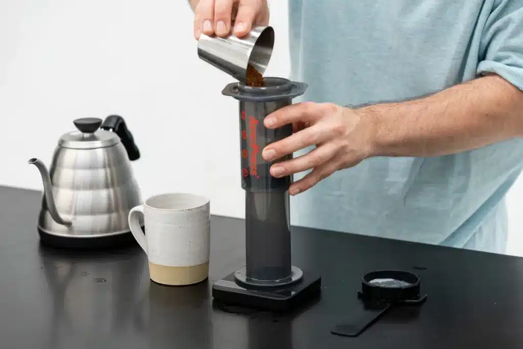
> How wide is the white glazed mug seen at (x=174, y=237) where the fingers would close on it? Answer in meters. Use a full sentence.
The true width of the white glazed mug seen at (x=174, y=237) is 0.10 m.
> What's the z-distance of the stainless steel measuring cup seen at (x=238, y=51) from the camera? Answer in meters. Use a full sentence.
The camera is separated from the stainless steel measuring cup seen at (x=238, y=51) by 1.67 m.
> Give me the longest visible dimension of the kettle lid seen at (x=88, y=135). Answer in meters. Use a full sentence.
The overall length of the kettle lid seen at (x=88, y=135) works out to 0.09 m.
